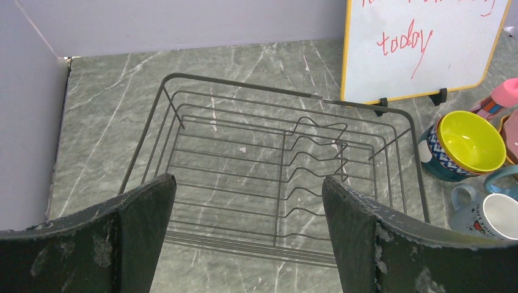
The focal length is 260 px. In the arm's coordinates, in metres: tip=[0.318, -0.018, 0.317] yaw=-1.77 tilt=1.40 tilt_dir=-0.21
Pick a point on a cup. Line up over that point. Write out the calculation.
Cup: pixel (468, 222)
Where the gripper would land: (238, 252)
Gap right in the image ≈ 0.359 m
Gap up in the image ≈ 0.045 m
Image right, in the arm's axes = (cos(yaw), sin(yaw)) = (cos(-1.77), sin(-1.77)) = (-0.198, -0.980)
Image up, in the arm's axes = (-sin(yaw), cos(yaw)) = (0.980, -0.198)
Move = gap right × image right + gap up × image up = 0.359 × (-0.198, -0.980) + 0.045 × (0.980, -0.198) = (-0.027, -0.361) m
Goal = tip + move = (0.318, -0.018) + (-0.027, -0.361) = (0.291, -0.379) m
Length of the move = √((-0.027)² + (-0.361)²) = 0.362 m
Already lined up (within 0.02 m)? 0.362 ≥ 0.02, so no
